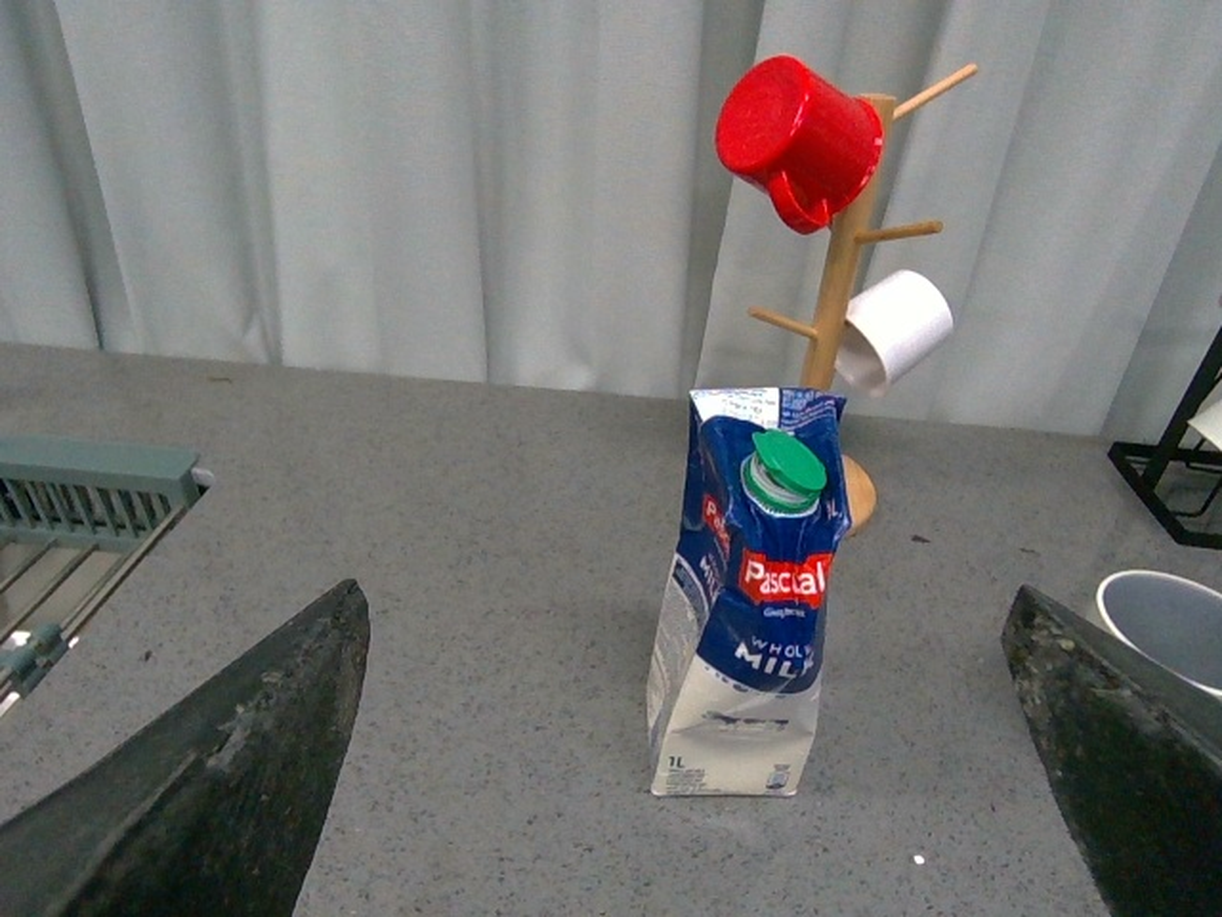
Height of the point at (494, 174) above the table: 19.0cm
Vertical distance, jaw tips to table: 27.3cm
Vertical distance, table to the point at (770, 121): 27.9cm
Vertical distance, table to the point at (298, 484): 0.0cm
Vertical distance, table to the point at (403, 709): 0.0cm
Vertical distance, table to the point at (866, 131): 27.6cm
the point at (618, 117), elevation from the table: 24.4cm
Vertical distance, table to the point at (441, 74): 26.5cm
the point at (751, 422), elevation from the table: 19.6cm
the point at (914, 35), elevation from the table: 31.4cm
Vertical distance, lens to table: 34.7cm
